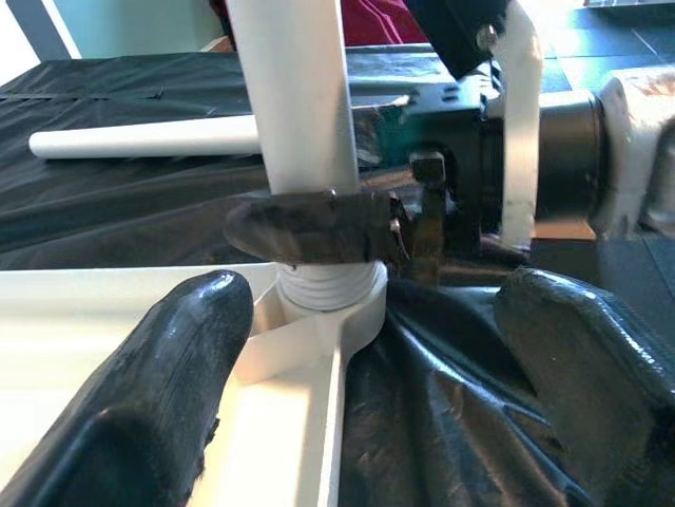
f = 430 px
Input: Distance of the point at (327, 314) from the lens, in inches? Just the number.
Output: 8.0
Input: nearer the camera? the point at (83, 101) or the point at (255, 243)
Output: point at (255, 243)
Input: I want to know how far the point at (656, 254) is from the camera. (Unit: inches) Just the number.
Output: 11.3
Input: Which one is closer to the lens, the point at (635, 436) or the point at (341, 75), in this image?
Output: point at (635, 436)
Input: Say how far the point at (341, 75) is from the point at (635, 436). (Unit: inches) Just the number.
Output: 5.9
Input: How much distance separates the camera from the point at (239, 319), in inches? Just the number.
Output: 3.7
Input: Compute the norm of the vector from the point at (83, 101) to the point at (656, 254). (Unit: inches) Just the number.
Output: 24.8
